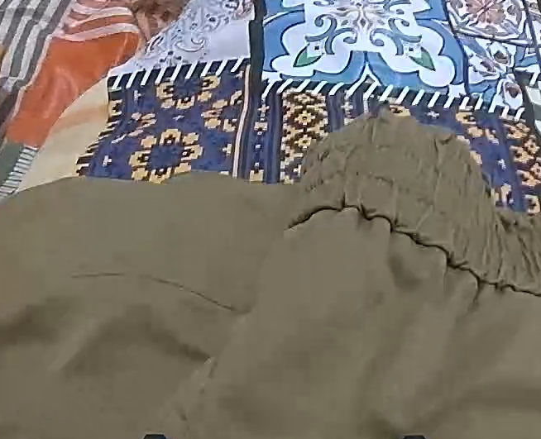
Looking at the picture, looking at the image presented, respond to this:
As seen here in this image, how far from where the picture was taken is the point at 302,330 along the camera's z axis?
0.12 meters

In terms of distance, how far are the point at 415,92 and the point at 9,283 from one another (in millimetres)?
242

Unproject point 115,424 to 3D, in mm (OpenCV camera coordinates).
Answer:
(-39, 49, 114)

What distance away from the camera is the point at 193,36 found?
33.9 cm

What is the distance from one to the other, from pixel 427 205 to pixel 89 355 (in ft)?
0.35

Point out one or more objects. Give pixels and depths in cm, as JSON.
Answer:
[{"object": "patchwork bedspread", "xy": [458, 20], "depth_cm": 32.6}, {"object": "khaki pants", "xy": [366, 358], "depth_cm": 11.7}]

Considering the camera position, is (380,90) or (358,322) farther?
(380,90)

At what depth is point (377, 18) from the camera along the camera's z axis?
32.1cm

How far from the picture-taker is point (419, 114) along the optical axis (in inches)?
11.11

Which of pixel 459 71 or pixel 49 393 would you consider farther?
pixel 459 71

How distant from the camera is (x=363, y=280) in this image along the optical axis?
130 mm

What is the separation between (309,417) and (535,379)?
65mm

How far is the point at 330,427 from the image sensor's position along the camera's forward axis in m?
0.11

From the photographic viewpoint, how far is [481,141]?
27.1 centimetres

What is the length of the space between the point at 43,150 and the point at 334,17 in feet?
0.70

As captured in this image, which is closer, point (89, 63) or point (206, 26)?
point (206, 26)

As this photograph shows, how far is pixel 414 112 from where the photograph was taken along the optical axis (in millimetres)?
283

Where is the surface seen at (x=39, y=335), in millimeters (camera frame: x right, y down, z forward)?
(-68, 31, 135)
